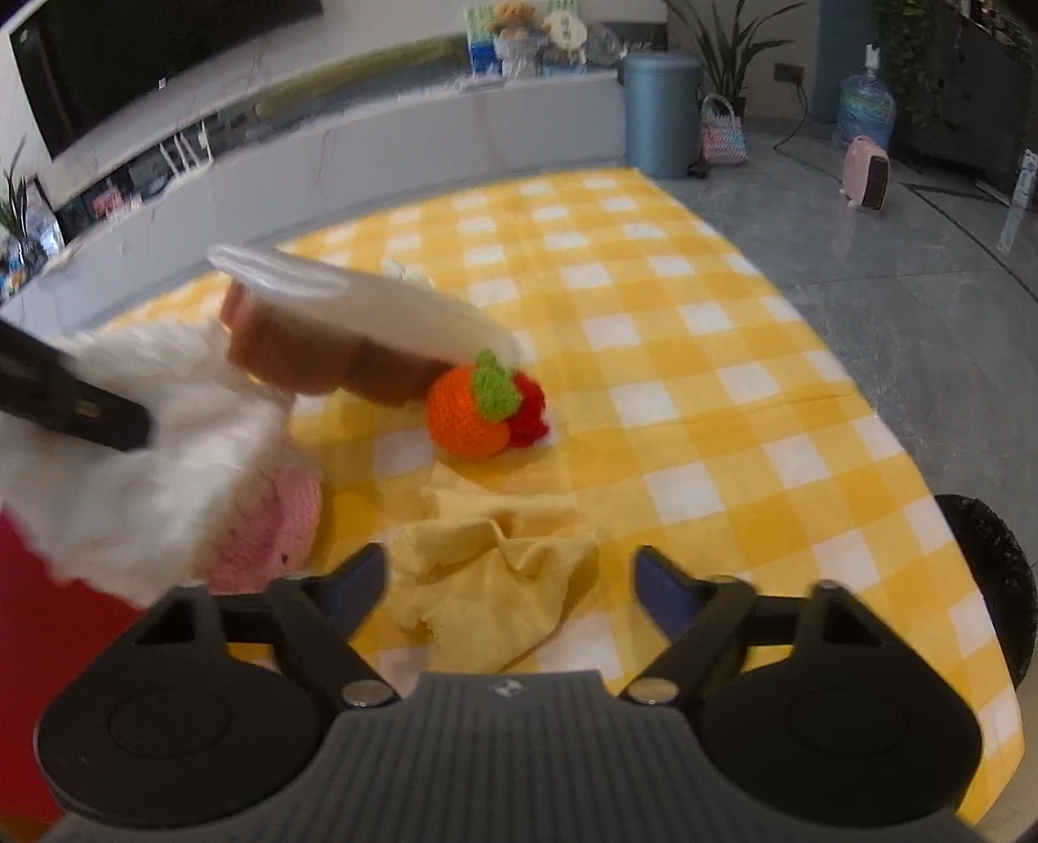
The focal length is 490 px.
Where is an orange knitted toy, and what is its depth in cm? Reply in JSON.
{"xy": [473, 402], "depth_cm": 19.5}
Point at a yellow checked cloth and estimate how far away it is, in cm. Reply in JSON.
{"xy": [712, 434], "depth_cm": 21.3}
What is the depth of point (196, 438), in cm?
15.1
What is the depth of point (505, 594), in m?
0.171
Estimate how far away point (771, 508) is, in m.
0.185
